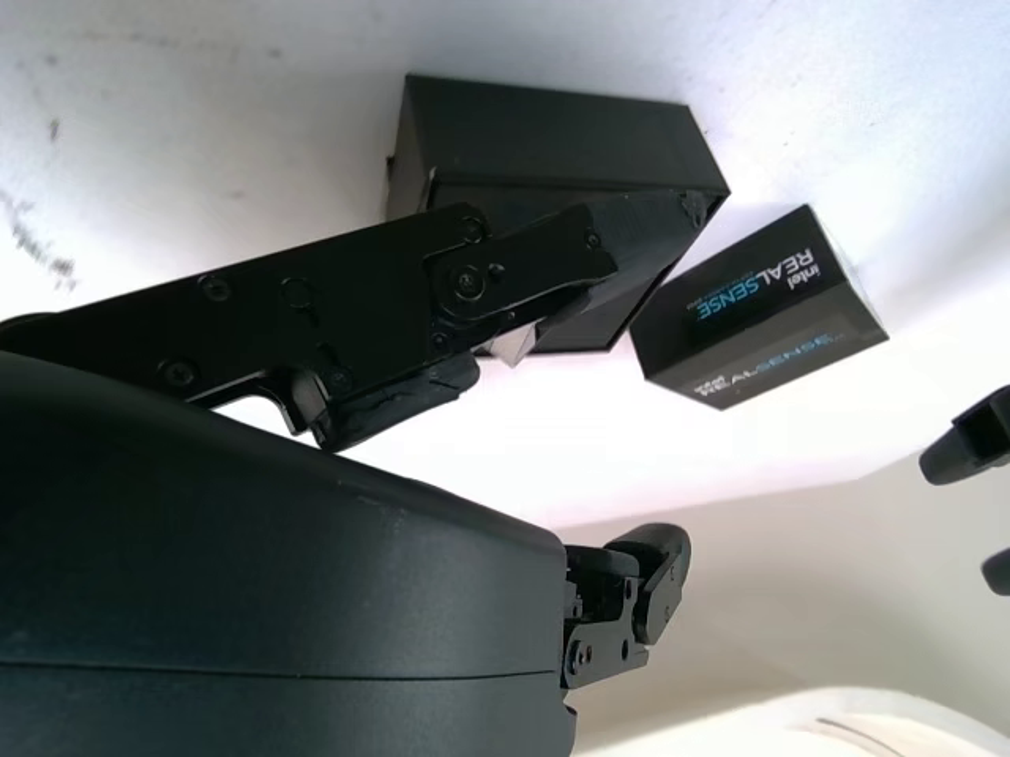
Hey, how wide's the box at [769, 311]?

90 millimeters

